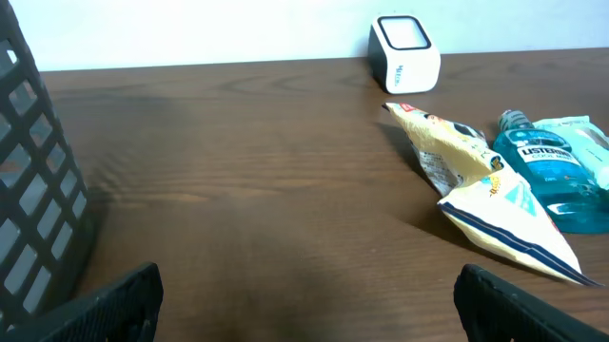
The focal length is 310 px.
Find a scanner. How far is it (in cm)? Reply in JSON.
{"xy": [404, 53], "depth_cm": 45.3}
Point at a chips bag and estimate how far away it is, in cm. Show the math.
Position in the image: (476, 180)
Edge pixels: (395, 103), (562, 280)
Span in the image = sqrt((562 - 395)^2 + (280 - 103)^2) = 243 px
Actual span: about 22.2 cm
Distance = focal length * actual span / span in the image = 310 * 22.2 / 243 = 28.3 cm
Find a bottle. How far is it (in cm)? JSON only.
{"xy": [552, 171], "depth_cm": 30.2}
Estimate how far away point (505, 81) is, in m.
0.534
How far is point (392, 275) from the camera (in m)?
0.254
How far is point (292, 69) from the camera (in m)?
0.547
